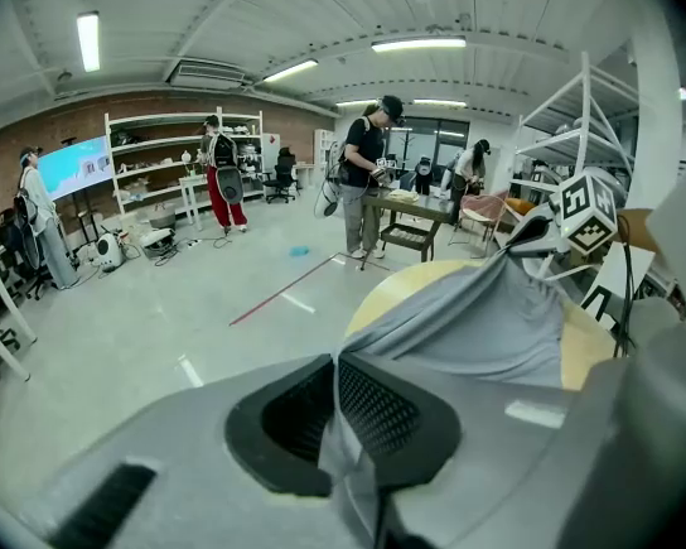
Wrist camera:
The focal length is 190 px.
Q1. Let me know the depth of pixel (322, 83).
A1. 329.2 centimetres, roughly.

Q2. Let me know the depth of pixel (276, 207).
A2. 337.5 centimetres, roughly.

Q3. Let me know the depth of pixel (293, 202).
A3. 374.9 centimetres, roughly.

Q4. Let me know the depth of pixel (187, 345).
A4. 88.3 centimetres, roughly.

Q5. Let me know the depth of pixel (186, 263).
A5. 157.1 centimetres, roughly.

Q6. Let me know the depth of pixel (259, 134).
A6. 333.9 centimetres, roughly.

